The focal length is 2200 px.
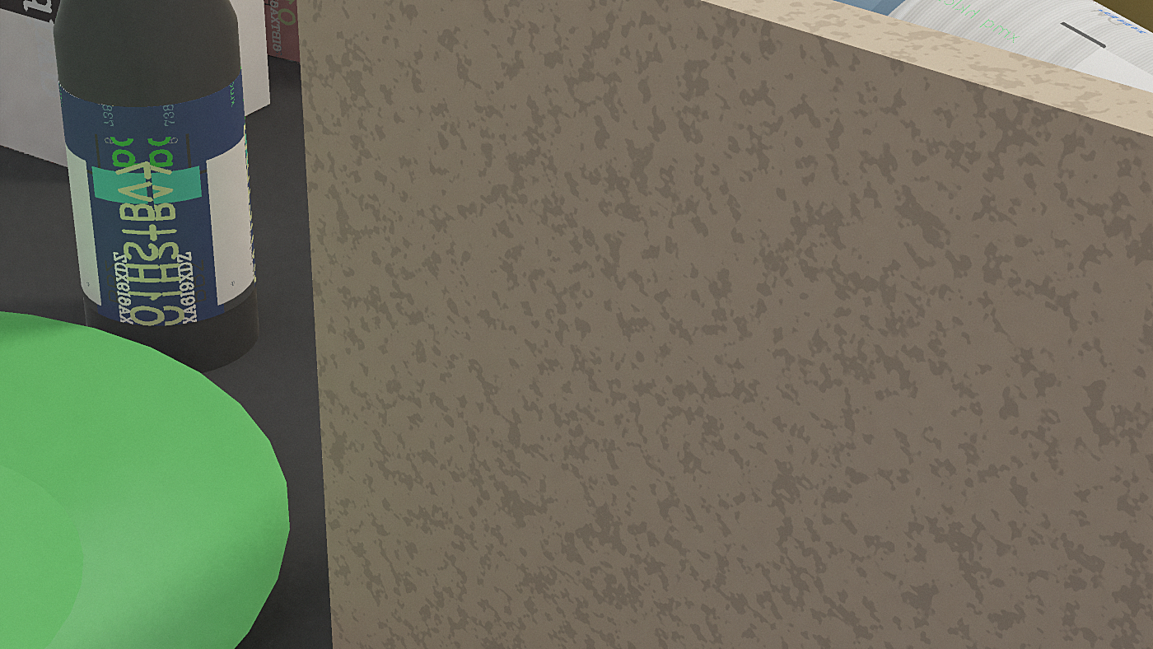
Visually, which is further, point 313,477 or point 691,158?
point 313,477

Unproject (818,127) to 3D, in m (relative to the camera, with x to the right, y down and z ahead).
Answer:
(0.033, -0.027, 0.303)

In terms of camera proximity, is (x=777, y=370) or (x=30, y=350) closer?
(x=777, y=370)

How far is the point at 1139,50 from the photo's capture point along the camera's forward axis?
371 mm

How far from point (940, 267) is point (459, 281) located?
97mm

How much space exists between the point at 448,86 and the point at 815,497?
88 millimetres

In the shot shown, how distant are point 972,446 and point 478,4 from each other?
10.2 centimetres

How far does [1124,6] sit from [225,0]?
0.216 m

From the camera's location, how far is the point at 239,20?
0.679 meters

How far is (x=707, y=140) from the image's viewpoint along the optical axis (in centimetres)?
31.8

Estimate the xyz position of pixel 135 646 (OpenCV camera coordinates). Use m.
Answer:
(-0.087, 0.064, 0.436)

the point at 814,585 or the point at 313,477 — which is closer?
the point at 814,585

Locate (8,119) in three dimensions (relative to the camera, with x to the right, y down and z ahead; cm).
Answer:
(-17.2, -6.2, 66.6)

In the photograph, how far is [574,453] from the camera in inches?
14.28

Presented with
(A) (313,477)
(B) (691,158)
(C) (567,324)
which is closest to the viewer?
(B) (691,158)

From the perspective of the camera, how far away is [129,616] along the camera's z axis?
1.468 ft

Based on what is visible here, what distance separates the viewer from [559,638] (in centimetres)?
38.3

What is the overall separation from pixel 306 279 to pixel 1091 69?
0.285 meters

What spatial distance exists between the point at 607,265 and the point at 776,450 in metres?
0.039

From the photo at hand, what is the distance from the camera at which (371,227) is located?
1.235 ft

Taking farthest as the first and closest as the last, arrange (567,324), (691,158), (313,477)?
1. (313,477)
2. (567,324)
3. (691,158)

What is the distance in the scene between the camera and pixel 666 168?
32.5 centimetres

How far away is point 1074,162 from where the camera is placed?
0.912 feet
